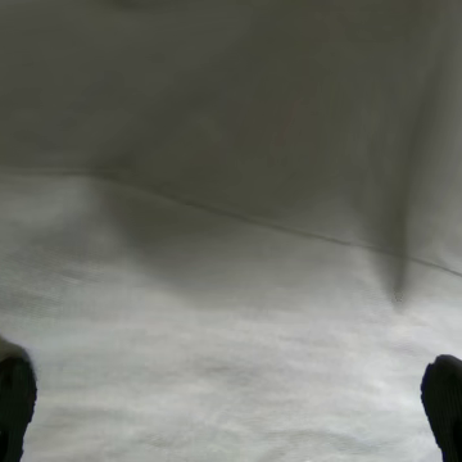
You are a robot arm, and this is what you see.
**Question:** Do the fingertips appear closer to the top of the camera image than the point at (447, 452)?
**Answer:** yes

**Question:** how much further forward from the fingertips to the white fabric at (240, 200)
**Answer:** ~0.6 inches

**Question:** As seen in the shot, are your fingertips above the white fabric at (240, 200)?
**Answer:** no

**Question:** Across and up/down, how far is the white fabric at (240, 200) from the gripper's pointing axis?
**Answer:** right 0.1 inches, up 1.5 inches

